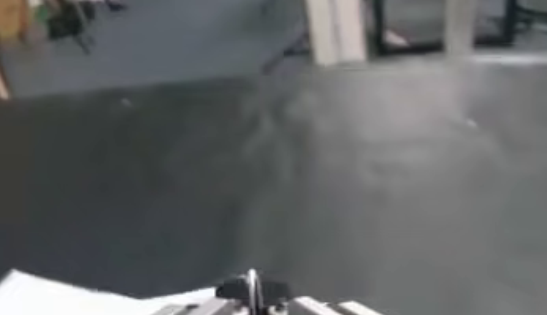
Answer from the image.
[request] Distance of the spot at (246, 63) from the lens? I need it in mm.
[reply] 2621
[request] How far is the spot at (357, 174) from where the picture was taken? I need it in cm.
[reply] 32.5
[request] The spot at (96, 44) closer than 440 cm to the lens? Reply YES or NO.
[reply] YES.
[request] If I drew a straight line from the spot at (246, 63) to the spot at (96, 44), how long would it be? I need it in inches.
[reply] 47.6
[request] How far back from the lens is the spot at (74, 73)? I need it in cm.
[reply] 292.3
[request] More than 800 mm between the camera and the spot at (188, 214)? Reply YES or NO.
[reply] NO.
